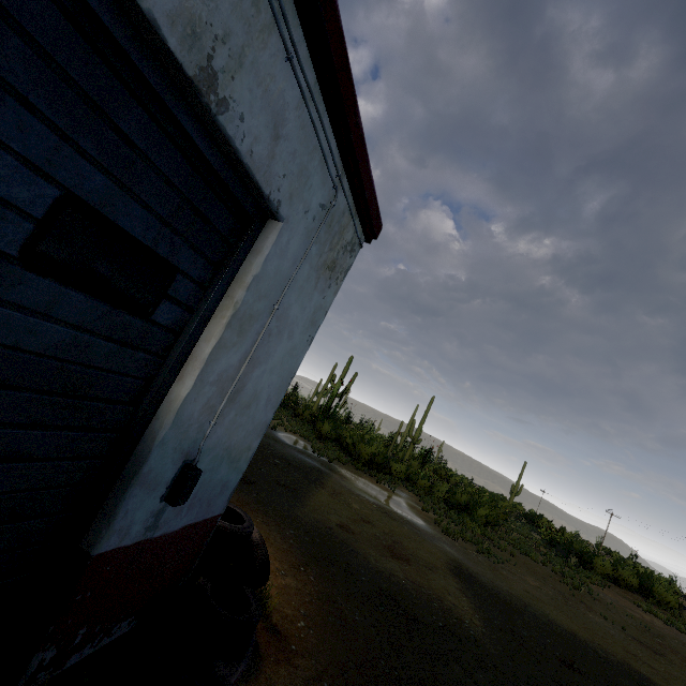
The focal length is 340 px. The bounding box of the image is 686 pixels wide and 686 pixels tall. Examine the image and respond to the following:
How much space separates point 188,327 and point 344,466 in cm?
1832

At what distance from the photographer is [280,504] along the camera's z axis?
7.58 m

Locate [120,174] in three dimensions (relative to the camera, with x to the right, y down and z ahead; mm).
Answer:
(-987, -749, 1521)

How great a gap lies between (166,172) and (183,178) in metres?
0.10

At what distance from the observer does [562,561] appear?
68.6ft

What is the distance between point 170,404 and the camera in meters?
2.18

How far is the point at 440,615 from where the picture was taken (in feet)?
20.0

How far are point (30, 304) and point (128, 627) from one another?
8.76 ft

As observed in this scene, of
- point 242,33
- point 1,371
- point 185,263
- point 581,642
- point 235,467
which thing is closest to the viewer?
point 1,371

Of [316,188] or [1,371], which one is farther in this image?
[316,188]

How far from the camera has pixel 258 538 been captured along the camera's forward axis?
3.94 m

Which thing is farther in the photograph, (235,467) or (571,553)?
(571,553)

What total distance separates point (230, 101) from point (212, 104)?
120 millimetres

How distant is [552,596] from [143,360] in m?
16.5

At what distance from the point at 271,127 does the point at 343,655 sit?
16.7ft

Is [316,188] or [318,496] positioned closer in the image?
[316,188]

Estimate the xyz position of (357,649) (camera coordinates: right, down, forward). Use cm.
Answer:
(17, 363, 407)

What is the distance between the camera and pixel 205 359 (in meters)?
2.23

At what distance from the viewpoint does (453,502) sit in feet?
75.8

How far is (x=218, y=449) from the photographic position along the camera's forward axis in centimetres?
279

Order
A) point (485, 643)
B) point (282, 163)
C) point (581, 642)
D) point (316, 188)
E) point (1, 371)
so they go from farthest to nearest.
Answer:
point (581, 642)
point (485, 643)
point (316, 188)
point (282, 163)
point (1, 371)

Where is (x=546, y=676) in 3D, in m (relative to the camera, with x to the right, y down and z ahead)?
(3.51, 5.78, 5.93)

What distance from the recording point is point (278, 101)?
1.94 metres
